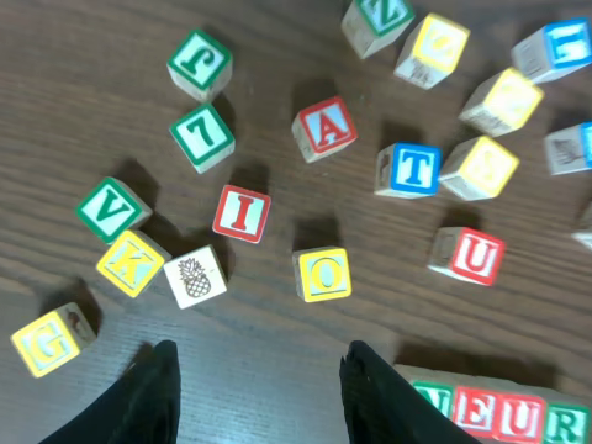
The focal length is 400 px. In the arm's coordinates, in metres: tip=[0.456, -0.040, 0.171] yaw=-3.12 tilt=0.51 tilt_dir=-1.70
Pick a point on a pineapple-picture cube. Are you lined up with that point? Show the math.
Pineapple-picture cube: at (194, 270)
Going straight down, the gripper lands at: (233, 285)
Offset right in the image ≈ -0.025 m
Offset up in the image ≈ 0.013 m
Image right, in the arm's axes = (cos(yaw), sin(yaw)) = (cos(-3.12), sin(-3.12)) = (-1.000, -0.022)
Image up, in the arm's axes = (-sin(yaw), cos(yaw)) = (0.022, -1.000)
Move = offset right × image right + offset up × image up = -0.025 × (-1.000, -0.022) + 0.013 × (0.022, -1.000) = (0.025, -0.012) m
New position = tip + move = (0.456, -0.040) + (0.025, -0.012) = (0.481, -0.052) m
Distance to move = √(0.025² + (-0.012)²) = 0.028 m
Lined up (within 0.02 m)? 0.028 ≥ 0.02, so no
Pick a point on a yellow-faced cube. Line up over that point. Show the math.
Yellow-faced cube: at (322, 275)
Going straight down, the gripper lands at: (233, 285)
Offset right in the image ≈ 0.053 m
Offset up in the image ≈ 0.010 m
Image right, in the arm's axes = (cos(yaw), sin(yaw)) = (cos(-3.12), sin(-3.12)) = (-1.000, -0.022)
Image up, in the arm's axes = (-sin(yaw), cos(yaw)) = (0.022, -1.000)
Move = offset right × image right + offset up × image up = 0.053 × (-1.000, -0.022) + 0.010 × (0.022, -1.000) = (-0.053, -0.011) m
New position = tip + move = (0.456, -0.040) + (-0.053, -0.011) = (0.403, -0.051) m
Distance to move = √((-0.053)² + (-0.011)²) = 0.054 m
Lined up before the move (within 0.02 m)? 0.054 ≥ 0.02, so no
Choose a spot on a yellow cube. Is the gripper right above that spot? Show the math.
Yellow cube: at (479, 168)
Going straight down, the gripper lands at: (233, 285)
Offset right in the image ≈ 0.155 m
Offset up in the image ≈ 0.078 m
Image right, in the arm's axes = (cos(yaw), sin(yaw)) = (cos(-3.12), sin(-3.12)) = (-1.000, -0.022)
Image up, in the arm's axes = (-sin(yaw), cos(yaw)) = (0.022, -1.000)
Move = offset right × image right + offset up × image up = 0.155 × (-1.000, -0.022) + 0.078 × (0.022, -1.000) = (-0.153, -0.081) m
New position = tip + move = (0.456, -0.040) + (-0.153, -0.081) = (0.303, -0.121) m
Distance to move = √((-0.153)² + (-0.081)²) = 0.173 m
Lined up (within 0.02 m)? 0.173 ≥ 0.02, so no
